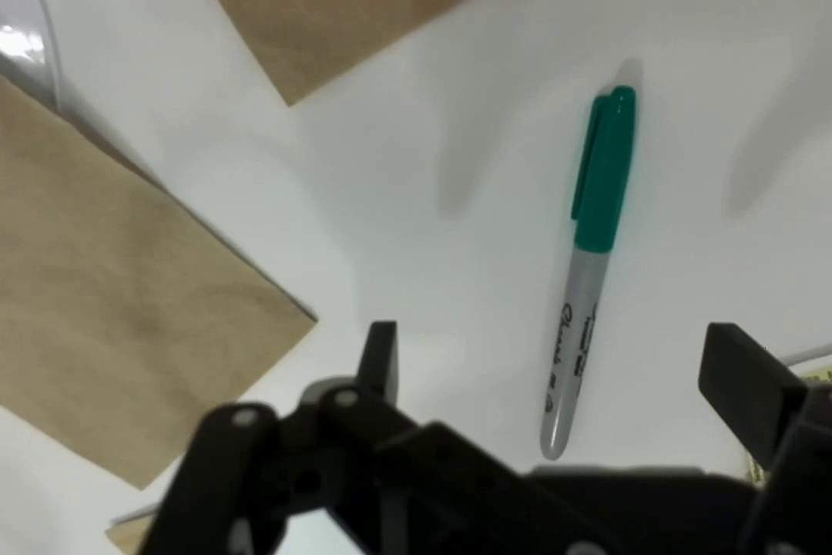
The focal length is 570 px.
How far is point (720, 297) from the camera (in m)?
0.197
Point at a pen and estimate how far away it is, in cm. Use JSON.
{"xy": [607, 155], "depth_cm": 17.2}
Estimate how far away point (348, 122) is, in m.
0.171
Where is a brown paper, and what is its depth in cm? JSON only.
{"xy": [117, 326], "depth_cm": 19.0}
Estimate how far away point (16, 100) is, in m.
0.158
